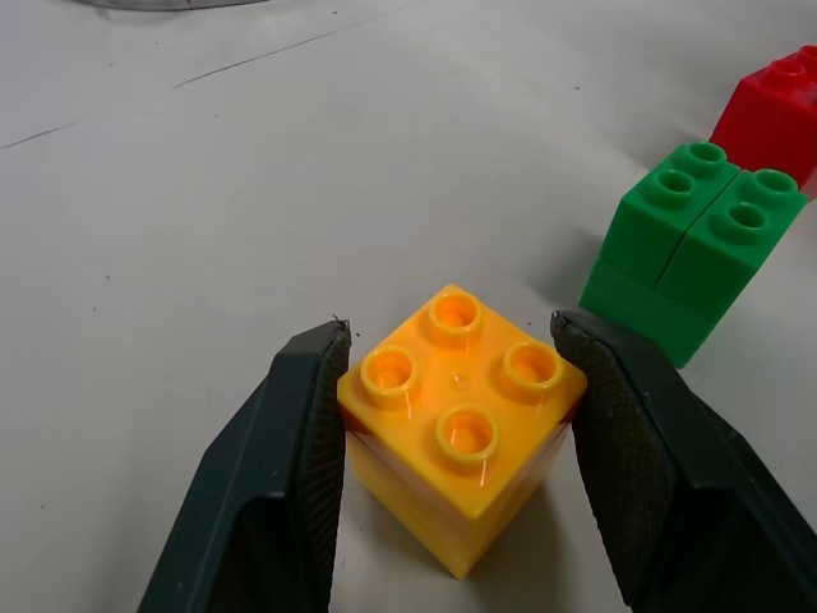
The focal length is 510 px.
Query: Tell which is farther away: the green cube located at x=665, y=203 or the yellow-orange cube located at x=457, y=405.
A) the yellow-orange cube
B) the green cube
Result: B
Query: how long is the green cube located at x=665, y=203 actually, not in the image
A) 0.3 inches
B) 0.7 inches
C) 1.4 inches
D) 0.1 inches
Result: C
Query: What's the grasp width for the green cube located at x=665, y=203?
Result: 0.6 inches
